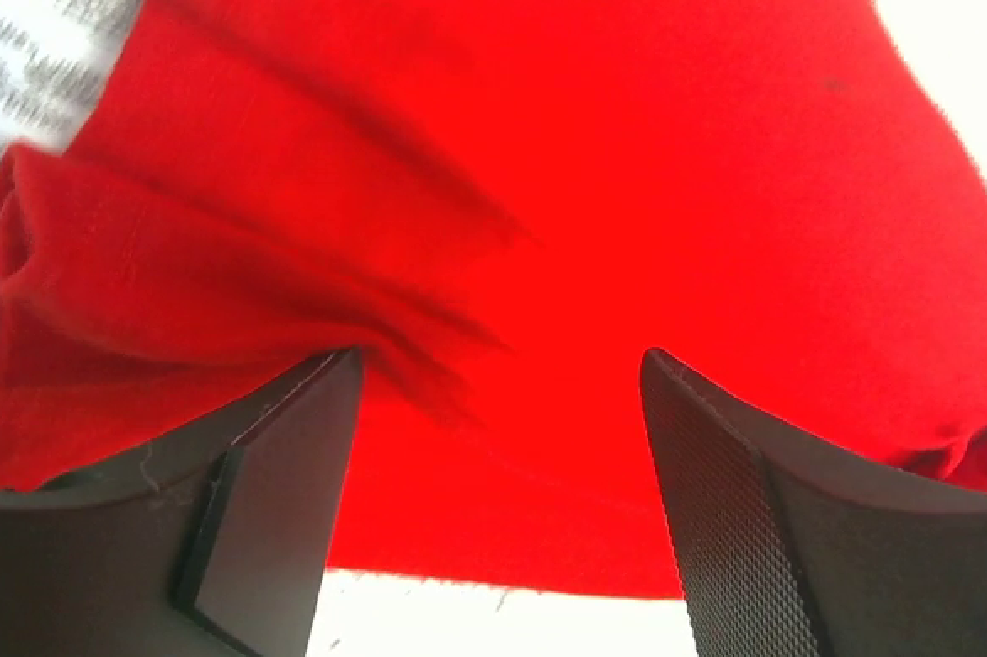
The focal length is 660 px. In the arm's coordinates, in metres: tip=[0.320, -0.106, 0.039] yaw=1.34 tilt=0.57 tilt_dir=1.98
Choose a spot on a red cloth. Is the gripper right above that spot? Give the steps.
Red cloth: at (511, 132)
Where the gripper would land: (450, 307)
Gap right in the image ≈ 0.015 m
Gap up in the image ≈ 0.045 m
Image right, in the arm's axes = (cos(yaw), sin(yaw)) = (cos(1.34), sin(1.34)) = (0.229, 0.973)
Image up, in the arm's axes = (-sin(yaw), cos(yaw)) = (-0.973, 0.229)
Move = gap right * image right + gap up * image up = 0.015 * (0.229, 0.973) + 0.045 * (-0.973, 0.229) = (-0.040, 0.025) m
New position = tip + move = (0.320, -0.106) + (-0.040, 0.025) = (0.280, -0.081) m
Length of the move = sqrt((-0.040)^2 + 0.025^2) = 0.047 m
Lined up (within 0.02 m)? 0.047 >= 0.02, so no
